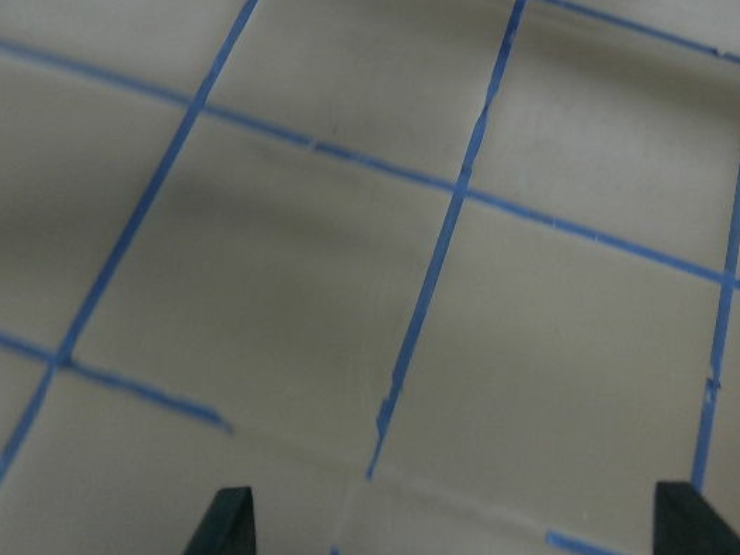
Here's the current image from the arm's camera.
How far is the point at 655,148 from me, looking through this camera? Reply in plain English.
The distance between the lens and the point at 655,148 is 575 mm.
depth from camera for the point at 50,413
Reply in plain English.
In this image, the depth of the point at 50,413 is roughly 469 mm.
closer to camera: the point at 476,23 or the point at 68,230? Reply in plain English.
For the point at 476,23 versus the point at 68,230, closer to the camera is the point at 68,230.
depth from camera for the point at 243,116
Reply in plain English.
The point at 243,116 sits 549 mm from the camera.
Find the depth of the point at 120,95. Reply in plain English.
The point at 120,95 sits 546 mm from the camera.
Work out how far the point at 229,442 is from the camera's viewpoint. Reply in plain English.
From the viewpoint of this photo, the point at 229,442 is 472 mm away.
